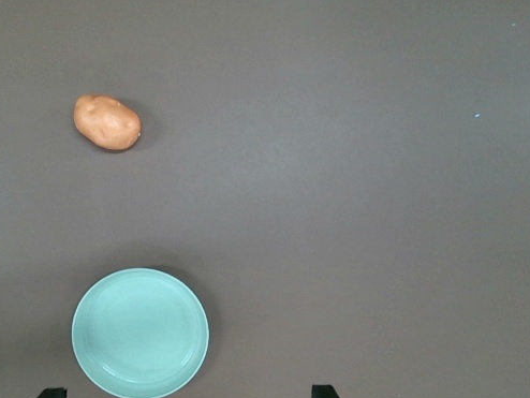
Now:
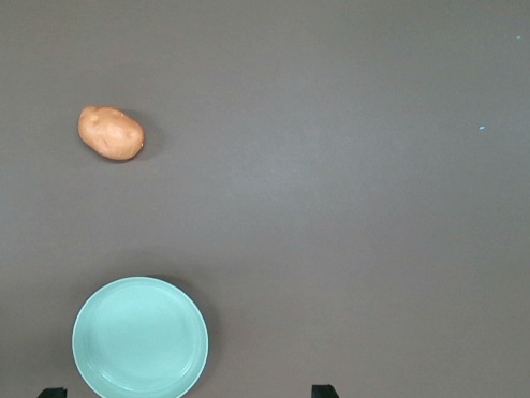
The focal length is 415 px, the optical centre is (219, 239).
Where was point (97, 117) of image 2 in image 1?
[93, 106]
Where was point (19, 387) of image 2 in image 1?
[18, 382]
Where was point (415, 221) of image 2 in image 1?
[412, 209]
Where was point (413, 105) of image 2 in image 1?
[410, 93]
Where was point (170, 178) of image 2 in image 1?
[167, 168]
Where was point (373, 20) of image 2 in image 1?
[371, 7]
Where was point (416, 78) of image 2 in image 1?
[413, 66]
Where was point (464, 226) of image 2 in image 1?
[459, 213]
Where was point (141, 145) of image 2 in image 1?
[138, 134]
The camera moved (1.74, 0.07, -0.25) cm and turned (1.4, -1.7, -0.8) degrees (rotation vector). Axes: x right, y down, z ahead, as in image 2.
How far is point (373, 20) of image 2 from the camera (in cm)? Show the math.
In image 1: (371, 7)
Lens distortion: small
With the camera's turn undone = (371, 7) rotated by (-1.4, 1.7, 0.8) degrees = (386, 20)
Parallax in x = 386 − 373 = 13 px
Pixels from centre = 386 − 219 = 167 px
Depth = (focal length × move right − pixels from centre × move ahead) ÷ parallax = (415 × 1.74 − 167 × (-0.25)) ÷ 13 = (722.1 − (-41.75)) ÷ 13 = 763.85 ÷ 13 = 58.8 cm
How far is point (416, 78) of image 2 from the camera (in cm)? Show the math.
In image 1: (413, 66)
Lens distortion: small
With the camera's turn undone = (413, 66) rotated by (-1.4, 1.7, 0.8) degrees = (429, 78)
Parallax in x = 429 − 416 = 13 px
Pixels from centre = 429 − 219 = 210 px
Depth = (focal length × move right − pixels from centre × move ahead) ÷ parallax = (415 × 1.74 − 210 × (-0.25)) ÷ 13 = (722.1 − (-52.5)) ÷ 13 = 774.6 ÷ 13 = 59.6 cm
